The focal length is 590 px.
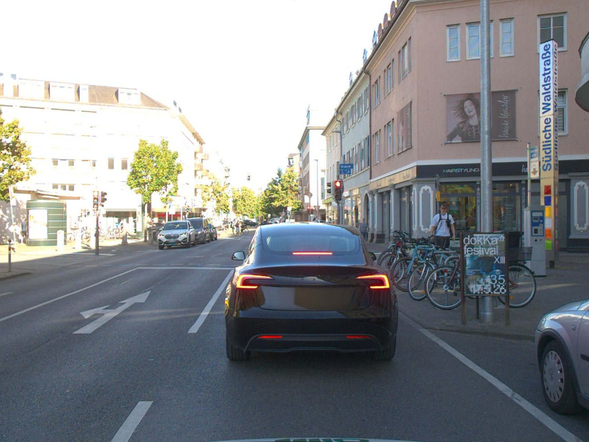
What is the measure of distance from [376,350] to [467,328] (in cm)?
294

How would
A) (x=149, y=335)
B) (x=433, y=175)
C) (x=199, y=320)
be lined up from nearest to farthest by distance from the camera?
(x=149, y=335) < (x=199, y=320) < (x=433, y=175)

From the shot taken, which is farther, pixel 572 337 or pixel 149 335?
pixel 149 335

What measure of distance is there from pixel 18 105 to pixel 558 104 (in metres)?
73.7

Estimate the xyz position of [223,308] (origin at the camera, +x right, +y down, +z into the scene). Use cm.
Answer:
(-125, 146, 1044)

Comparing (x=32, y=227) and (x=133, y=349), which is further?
(x=32, y=227)

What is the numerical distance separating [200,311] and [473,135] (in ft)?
65.5

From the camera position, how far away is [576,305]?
15.9ft

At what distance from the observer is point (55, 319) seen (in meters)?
9.45

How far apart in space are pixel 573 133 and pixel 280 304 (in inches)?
925

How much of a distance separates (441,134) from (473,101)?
6.48 ft

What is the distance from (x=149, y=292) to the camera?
12.6 meters

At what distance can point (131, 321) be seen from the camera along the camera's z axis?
29.3ft

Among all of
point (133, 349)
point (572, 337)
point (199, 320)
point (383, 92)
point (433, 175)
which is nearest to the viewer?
point (572, 337)

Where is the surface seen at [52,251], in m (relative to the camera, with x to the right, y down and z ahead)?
(-12.52, 1.50, 30.70)

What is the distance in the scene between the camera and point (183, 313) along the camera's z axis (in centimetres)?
965

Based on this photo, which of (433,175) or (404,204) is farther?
(404,204)

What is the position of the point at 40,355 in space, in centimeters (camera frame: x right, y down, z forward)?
(-287, 145, 671)

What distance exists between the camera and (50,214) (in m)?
36.3

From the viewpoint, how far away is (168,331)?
8.20m

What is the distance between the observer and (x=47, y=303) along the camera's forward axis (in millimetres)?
11369

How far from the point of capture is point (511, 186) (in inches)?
1042

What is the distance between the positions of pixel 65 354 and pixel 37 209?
1256 inches
